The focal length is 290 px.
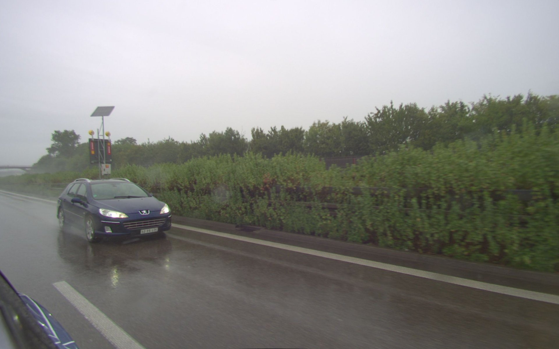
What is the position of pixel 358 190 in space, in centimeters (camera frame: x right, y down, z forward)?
(196, 40, 681)

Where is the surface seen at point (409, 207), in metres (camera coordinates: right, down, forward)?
(2.93, 0.71, 6.32)

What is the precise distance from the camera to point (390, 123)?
29.4 metres

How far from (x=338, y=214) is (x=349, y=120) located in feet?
84.9

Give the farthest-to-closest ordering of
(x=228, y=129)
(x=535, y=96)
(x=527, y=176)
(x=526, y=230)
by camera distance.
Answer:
1. (x=228, y=129)
2. (x=535, y=96)
3. (x=527, y=176)
4. (x=526, y=230)

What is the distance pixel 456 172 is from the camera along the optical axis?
5260 mm

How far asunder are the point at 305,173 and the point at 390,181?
8.35 feet

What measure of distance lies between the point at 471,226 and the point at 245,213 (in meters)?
5.65

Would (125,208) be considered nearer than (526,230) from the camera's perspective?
No

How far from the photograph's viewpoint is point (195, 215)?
9.99m

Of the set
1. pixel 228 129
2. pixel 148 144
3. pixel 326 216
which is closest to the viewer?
pixel 326 216

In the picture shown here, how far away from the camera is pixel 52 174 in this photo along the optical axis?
3271 cm

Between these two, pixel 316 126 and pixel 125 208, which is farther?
pixel 316 126

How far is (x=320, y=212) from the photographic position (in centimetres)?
696

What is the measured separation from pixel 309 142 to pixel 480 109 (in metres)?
16.7

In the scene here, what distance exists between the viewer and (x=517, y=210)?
15.7 ft

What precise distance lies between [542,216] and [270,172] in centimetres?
588

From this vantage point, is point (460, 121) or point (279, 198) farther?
point (460, 121)

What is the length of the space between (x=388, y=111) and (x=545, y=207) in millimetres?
27594

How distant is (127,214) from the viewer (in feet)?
28.2

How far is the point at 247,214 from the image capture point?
8694mm

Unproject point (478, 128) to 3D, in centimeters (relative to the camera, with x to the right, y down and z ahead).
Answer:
(1657, -358, 2369)

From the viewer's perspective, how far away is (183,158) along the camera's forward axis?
5365cm
